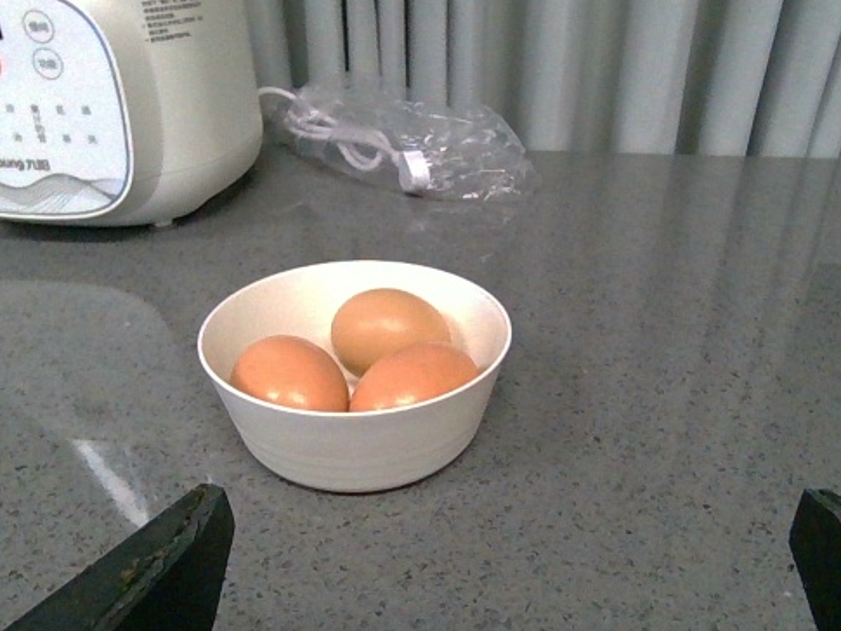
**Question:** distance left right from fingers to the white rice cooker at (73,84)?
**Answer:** 217 millimeters left to line up with the white rice cooker at (73,84).

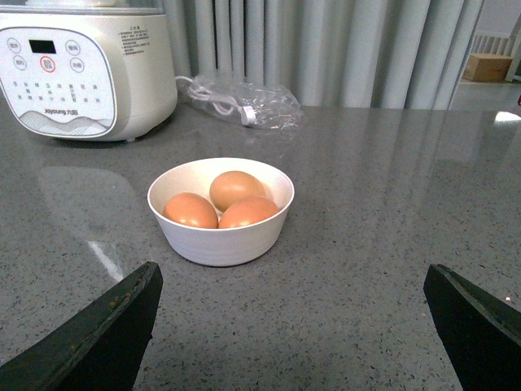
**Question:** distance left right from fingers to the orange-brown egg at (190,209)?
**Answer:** 62 millimeters left to line up with the orange-brown egg at (190,209).

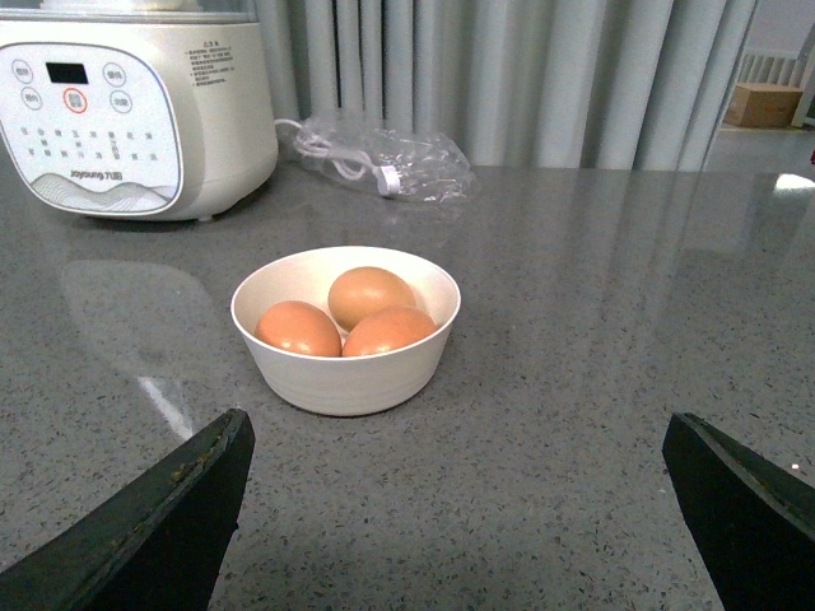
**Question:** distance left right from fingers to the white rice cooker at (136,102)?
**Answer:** 216 millimeters left to line up with the white rice cooker at (136,102).

